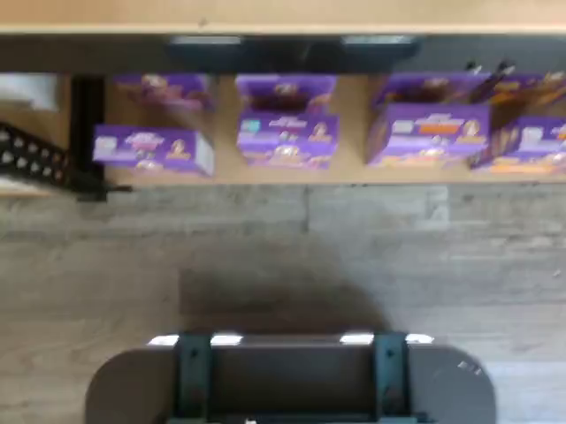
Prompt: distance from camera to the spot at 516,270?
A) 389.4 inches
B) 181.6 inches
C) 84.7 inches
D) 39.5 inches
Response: D

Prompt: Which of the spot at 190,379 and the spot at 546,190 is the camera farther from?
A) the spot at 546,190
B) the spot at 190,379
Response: A

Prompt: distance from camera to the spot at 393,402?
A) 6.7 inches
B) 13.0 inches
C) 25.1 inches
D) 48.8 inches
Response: C

